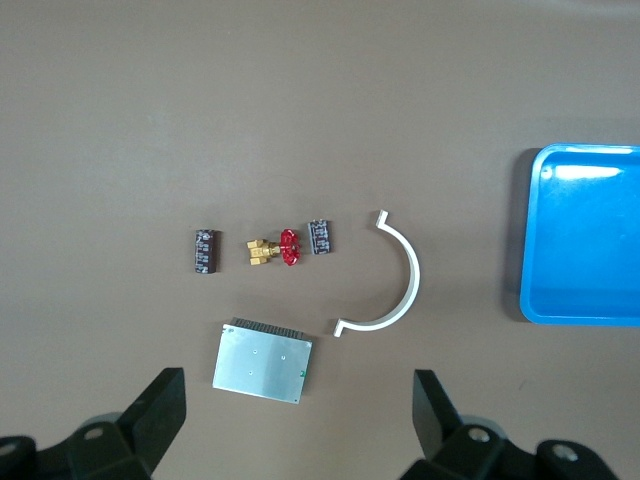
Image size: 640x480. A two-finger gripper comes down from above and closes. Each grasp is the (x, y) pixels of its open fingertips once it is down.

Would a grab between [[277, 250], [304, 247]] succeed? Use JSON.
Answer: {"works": true}

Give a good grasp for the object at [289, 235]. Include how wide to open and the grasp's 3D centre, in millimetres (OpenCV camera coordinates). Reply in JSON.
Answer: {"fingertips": [[275, 247], [305, 244]], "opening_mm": 43, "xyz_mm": [-47, 2, 565]}

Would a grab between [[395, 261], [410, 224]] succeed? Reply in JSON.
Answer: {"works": true}

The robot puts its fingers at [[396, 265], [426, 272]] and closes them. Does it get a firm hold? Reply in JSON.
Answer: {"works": true}

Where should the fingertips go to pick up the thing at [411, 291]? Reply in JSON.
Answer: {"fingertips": [[399, 286], [418, 293]]}

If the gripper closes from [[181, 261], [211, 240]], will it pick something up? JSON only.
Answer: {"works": false, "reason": "finger_hits_object"}

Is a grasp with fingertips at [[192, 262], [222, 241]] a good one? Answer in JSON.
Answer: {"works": true}

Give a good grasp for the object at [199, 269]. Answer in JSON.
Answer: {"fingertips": [[192, 251], [222, 251]]}

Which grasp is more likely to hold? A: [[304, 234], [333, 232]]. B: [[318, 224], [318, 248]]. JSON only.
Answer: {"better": "A", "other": "too_narrow"}

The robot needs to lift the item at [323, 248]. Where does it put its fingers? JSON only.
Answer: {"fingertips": [[303, 238], [334, 234]]}

